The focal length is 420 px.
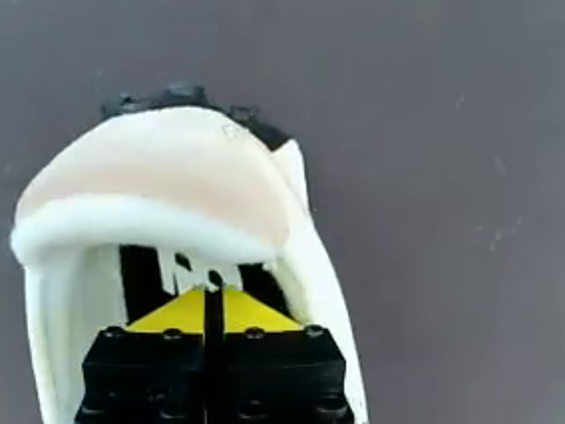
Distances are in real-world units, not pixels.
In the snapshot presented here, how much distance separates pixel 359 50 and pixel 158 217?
147 millimetres

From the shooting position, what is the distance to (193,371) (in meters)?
0.08

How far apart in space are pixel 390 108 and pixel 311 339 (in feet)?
0.42

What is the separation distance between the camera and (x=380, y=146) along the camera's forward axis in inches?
7.33

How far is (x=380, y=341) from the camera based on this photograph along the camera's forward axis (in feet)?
0.64

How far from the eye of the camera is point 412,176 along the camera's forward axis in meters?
0.19

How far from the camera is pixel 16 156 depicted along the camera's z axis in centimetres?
17.0

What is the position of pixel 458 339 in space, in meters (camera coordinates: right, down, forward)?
(0.091, 0.068, 0.198)

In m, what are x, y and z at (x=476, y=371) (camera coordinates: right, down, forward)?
(0.106, 0.090, 0.201)

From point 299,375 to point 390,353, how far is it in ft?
0.43

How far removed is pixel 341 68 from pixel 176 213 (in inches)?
5.40

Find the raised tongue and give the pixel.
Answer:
(162, 198)

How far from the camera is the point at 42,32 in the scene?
0.17m

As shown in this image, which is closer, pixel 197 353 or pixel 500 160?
pixel 197 353

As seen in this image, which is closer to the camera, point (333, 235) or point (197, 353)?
point (197, 353)

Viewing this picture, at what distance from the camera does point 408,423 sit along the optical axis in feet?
0.66

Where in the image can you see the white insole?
[102,285]

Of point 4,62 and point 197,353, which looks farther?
point 4,62

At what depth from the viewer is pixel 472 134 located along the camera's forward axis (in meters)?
0.19
